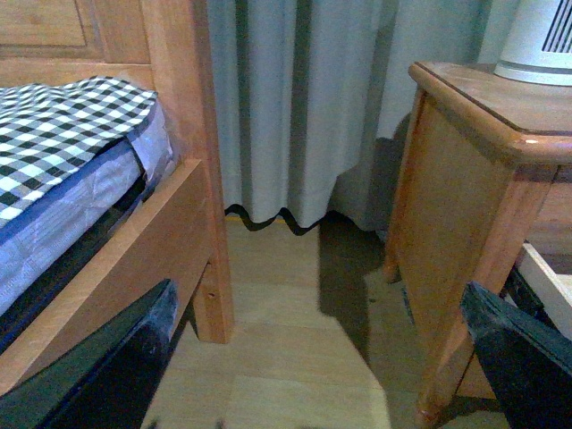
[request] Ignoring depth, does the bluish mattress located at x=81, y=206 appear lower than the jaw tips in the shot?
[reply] No.
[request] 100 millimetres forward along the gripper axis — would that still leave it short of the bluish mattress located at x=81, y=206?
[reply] yes
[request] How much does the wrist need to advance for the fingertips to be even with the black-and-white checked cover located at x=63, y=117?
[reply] Along the tool axis, the black-and-white checked cover located at x=63, y=117 sits beyond the tool tip by 257 millimetres.
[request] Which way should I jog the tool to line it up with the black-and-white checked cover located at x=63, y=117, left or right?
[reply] From the hand's current position, the black-and-white checked cover located at x=63, y=117 is to the left.
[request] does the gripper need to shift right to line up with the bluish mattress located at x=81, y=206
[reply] no
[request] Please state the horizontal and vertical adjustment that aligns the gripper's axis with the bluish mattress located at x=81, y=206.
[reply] The sideways and vertical offset from the gripper's axis to the bluish mattress located at x=81, y=206 is 176 millimetres left and 66 millimetres down.
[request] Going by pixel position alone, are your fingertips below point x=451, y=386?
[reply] No.
